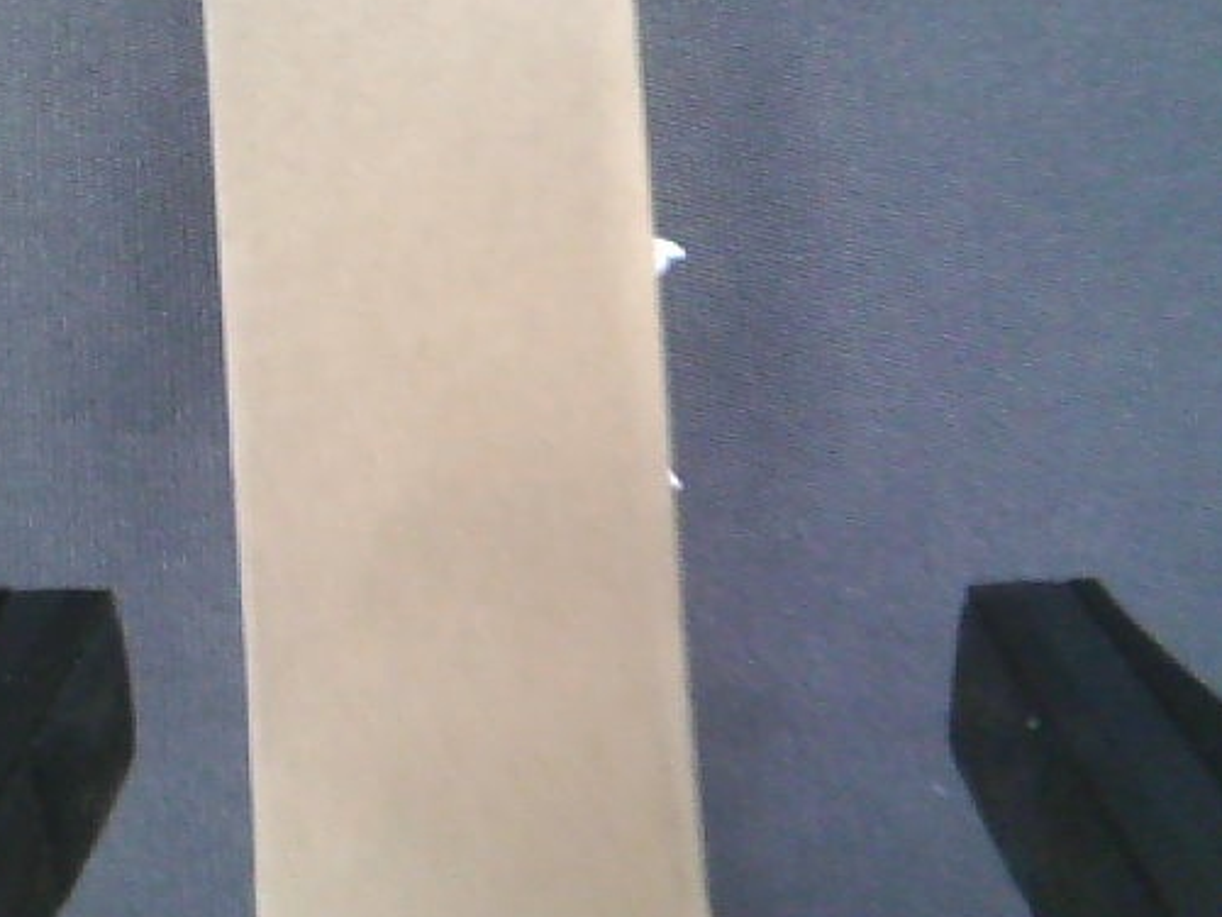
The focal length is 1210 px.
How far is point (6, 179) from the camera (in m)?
0.288
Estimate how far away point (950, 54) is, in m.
0.293
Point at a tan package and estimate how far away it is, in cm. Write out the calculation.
Position in the image: (474, 759)
Opposite edges: (230, 383), (656, 358)
Size in pixels = √((656 - 230)² + (383 - 358)²) = 427 px
Real size ≈ 4.9 cm
Distance from the camera = focal length × real size / size in pixels = 1210 × 4.9 / 427 = 13.9 cm
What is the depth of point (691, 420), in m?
0.295
